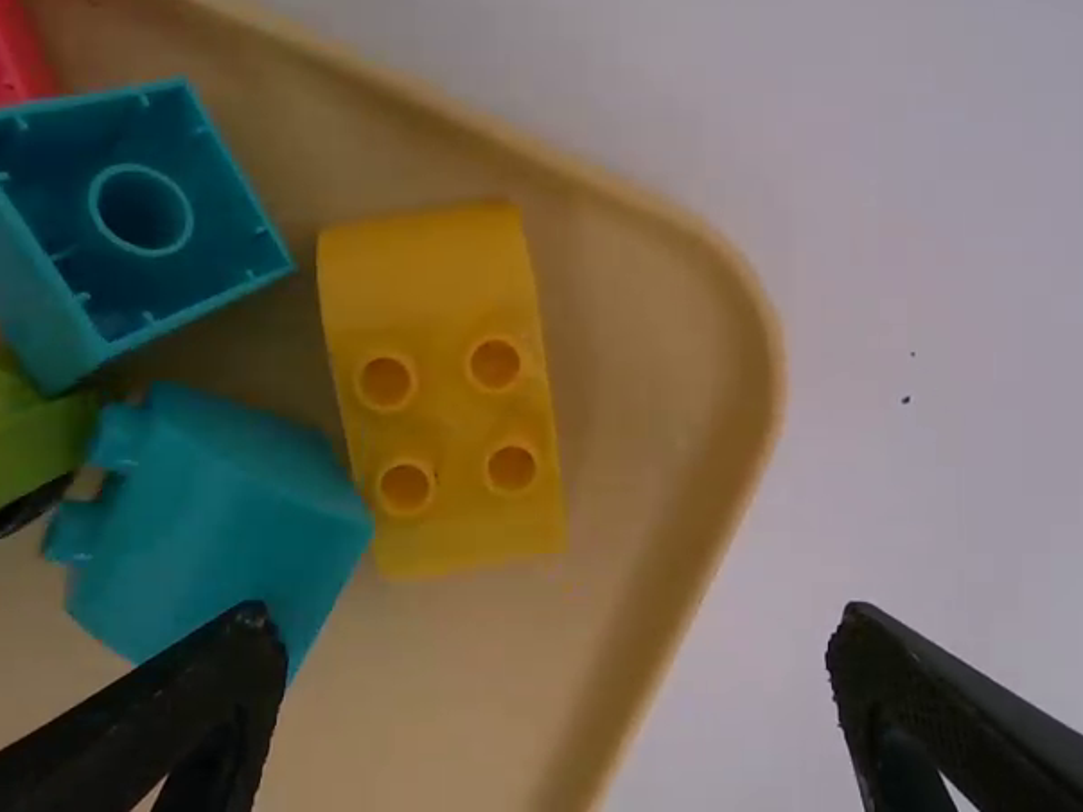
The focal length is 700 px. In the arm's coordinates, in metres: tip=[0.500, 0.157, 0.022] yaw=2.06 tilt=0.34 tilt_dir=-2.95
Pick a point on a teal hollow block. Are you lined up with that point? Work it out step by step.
Teal hollow block: pixel (112, 220)
Going straight down, the gripper lands at: (529, 543)
Offset right in the image ≈ -0.061 m
Offset up in the image ≈ 0.057 m
Image right, in the arm's axes = (cos(yaw), sin(yaw)) = (cos(2.06), sin(2.06)) = (-0.470, 0.883)
Image up, in the arm's axes = (-sin(yaw), cos(yaw)) = (-0.883, -0.470)
Move = offset right × image right + offset up × image up = -0.061 × (-0.470, 0.883) + 0.057 × (-0.883, -0.470) = (-0.022, -0.081) m
New position = tip + move = (0.500, 0.157) + (-0.022, -0.081) = (0.478, 0.076) m
Distance to move = √((-0.022)² + (-0.081)²) = 0.084 m
Lined up (within 0.02 m)? 0.084 ≥ 0.02, so no
